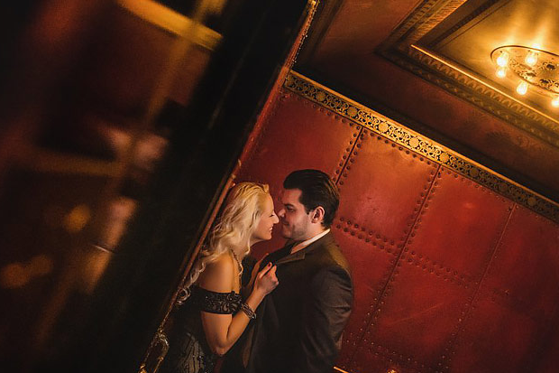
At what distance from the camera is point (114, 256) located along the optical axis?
0.61 metres

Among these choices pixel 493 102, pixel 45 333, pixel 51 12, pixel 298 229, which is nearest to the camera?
pixel 51 12

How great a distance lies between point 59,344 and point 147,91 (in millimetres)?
299

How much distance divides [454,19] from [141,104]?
13.4 feet

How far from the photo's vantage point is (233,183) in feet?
18.2

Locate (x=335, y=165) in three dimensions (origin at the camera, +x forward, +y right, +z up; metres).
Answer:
(6.12, 0.71, 0.26)

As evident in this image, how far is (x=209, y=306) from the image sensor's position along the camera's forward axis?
3.03 meters

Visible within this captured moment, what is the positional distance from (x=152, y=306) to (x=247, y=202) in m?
3.02

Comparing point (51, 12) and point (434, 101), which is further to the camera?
point (434, 101)

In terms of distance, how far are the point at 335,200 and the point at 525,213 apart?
3.88 m

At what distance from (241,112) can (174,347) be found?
8.68ft

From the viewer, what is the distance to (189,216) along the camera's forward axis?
0.63 meters

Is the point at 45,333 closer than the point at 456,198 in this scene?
Yes

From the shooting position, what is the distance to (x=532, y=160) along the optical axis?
6.10m

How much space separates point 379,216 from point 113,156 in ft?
19.1

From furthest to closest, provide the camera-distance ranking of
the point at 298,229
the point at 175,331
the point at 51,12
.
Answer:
1. the point at 298,229
2. the point at 175,331
3. the point at 51,12

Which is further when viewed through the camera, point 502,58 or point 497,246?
point 497,246

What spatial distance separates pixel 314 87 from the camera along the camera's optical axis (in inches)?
239

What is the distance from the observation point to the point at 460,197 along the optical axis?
20.7 feet

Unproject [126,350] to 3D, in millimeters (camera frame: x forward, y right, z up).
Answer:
(637, -184, -200)

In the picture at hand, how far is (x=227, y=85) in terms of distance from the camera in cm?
60

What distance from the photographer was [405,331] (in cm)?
620

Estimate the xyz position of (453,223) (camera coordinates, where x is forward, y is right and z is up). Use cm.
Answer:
(628, 228, -48)
